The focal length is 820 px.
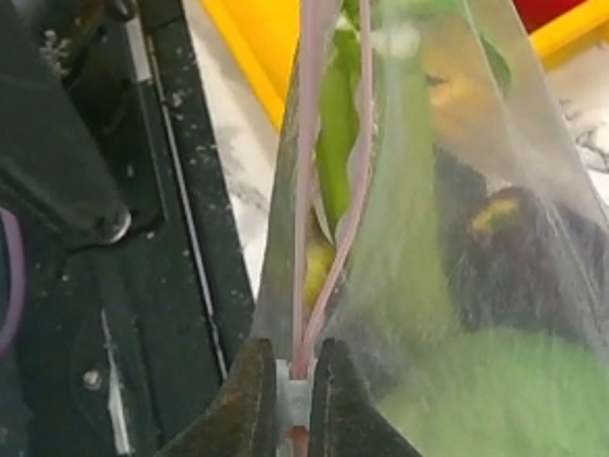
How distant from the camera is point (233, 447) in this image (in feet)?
0.305

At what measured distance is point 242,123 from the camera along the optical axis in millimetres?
537

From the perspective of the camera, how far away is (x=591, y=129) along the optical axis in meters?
0.477

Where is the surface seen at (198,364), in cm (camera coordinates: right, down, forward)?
(-6.3, 8.1, 48.7)

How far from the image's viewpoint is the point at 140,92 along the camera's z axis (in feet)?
1.855

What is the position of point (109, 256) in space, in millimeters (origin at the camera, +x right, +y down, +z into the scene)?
(-124, 18, 525)

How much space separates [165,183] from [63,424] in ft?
0.531

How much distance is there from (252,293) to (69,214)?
1.255 feet

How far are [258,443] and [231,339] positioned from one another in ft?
1.307

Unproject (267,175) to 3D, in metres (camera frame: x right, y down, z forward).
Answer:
(-0.023, -0.033, 0.518)

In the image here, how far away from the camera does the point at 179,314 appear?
1.644ft

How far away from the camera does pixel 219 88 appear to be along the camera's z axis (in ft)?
1.812

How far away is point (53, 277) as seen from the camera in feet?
1.733

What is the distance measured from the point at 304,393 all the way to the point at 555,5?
1.290ft

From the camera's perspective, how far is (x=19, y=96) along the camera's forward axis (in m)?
0.123

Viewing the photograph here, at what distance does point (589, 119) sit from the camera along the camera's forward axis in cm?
48.0
